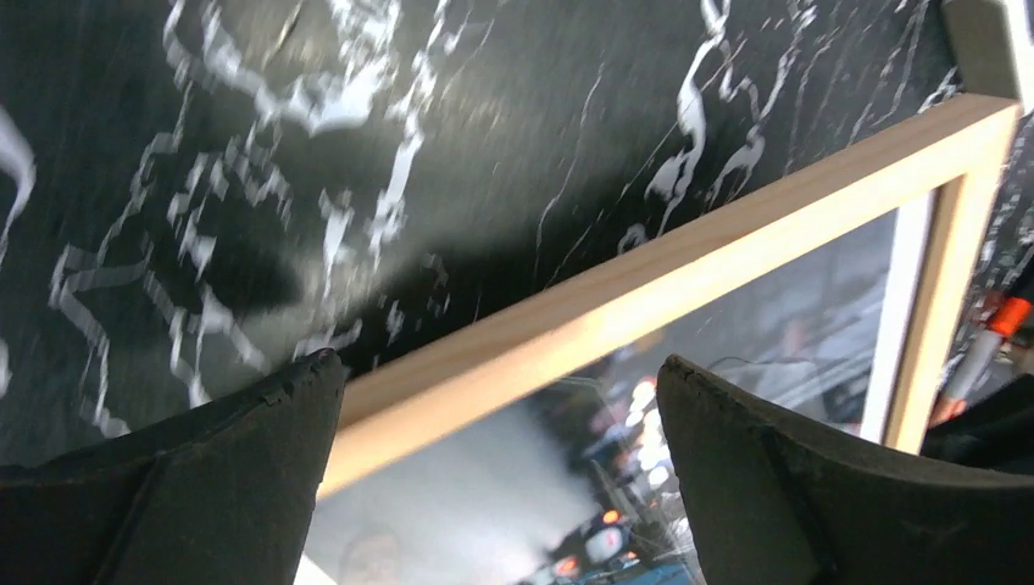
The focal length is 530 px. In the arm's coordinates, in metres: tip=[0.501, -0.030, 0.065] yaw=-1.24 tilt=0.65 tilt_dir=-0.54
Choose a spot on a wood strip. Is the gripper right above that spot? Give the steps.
Wood strip: pixel (415, 401)
Going straight down, the gripper lands at: (431, 293)
Error right in the picture ≈ -0.020 m
Error up in the picture ≈ -0.018 m
Picture right, in the arm's axes = (cos(yaw), sin(yaw)) = (cos(-1.24), sin(-1.24)) = (0.325, -0.946)
Picture up, in the arm's axes = (-sin(yaw), cos(yaw)) = (0.946, 0.325)
Move = error right · picture right + error up · picture up = -0.020 · (0.325, -0.946) + (-0.018) · (0.946, 0.325) = (-0.024, 0.013) m
Goal = tip + move = (0.501, -0.030) + (-0.024, 0.013) = (0.477, -0.017) m
Distance to move = √((-0.024)² + 0.013²) = 0.027 m
Lined up (within 0.02 m)? 0.027 ≥ 0.02, so no
